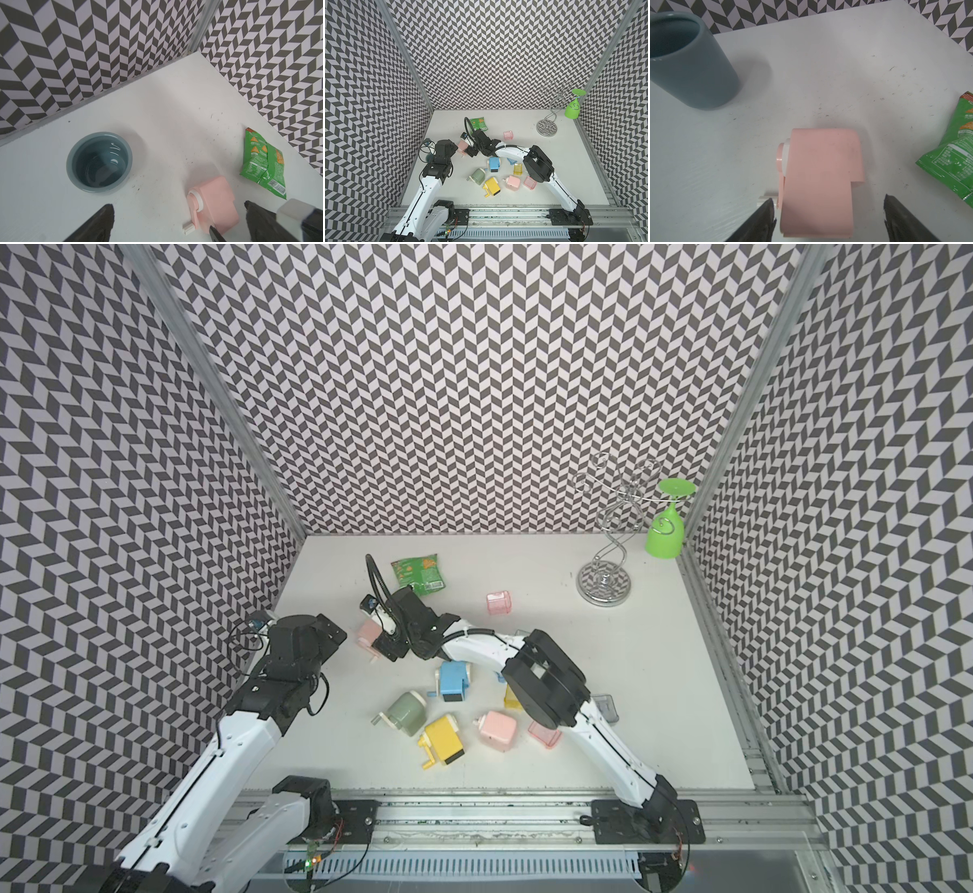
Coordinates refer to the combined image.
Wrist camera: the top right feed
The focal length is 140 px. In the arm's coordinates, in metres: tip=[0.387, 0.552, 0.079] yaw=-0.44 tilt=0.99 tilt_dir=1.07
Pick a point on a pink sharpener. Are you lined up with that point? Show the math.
Pink sharpener: at (820, 167)
Going straight down, the gripper lands at: (825, 203)
Error right in the picture ≈ -0.003 m
Error up in the picture ≈ 0.024 m
Picture right, in the arm's axes = (cos(yaw), sin(yaw)) = (cos(-0.44), sin(-0.44)) = (0.905, -0.426)
Picture up, in the arm's axes = (-sin(yaw), cos(yaw)) = (0.426, 0.905)
Move = error right * picture right + error up * picture up = -0.003 * (0.905, -0.426) + 0.024 * (0.426, 0.905) = (0.008, 0.023) m
New position = tip + move = (0.387, 0.552) + (0.008, 0.023) = (0.395, 0.575) m
Distance to move = sqrt(0.008^2 + 0.023^2) = 0.024 m
Lined up (within 0.02 m)? 0.024 >= 0.02, so no
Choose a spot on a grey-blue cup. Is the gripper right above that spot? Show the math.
Grey-blue cup: at (686, 73)
Going straight down, the gripper lands at: (825, 203)
Error right in the picture ≈ -0.145 m
Error up in the picture ≈ 0.112 m
Picture right, in the arm's axes = (cos(yaw), sin(yaw)) = (cos(-0.44), sin(-0.44)) = (0.905, -0.426)
Picture up, in the arm's axes = (-sin(yaw), cos(yaw)) = (0.426, 0.905)
Move = error right * picture right + error up * picture up = -0.145 * (0.905, -0.426) + 0.112 * (0.426, 0.905) = (-0.084, 0.163) m
New position = tip + move = (0.387, 0.552) + (-0.084, 0.163) = (0.303, 0.715) m
Distance to move = sqrt((-0.084)^2 + 0.163^2) = 0.183 m
Lined up (within 0.02 m)? 0.183 >= 0.02, so no
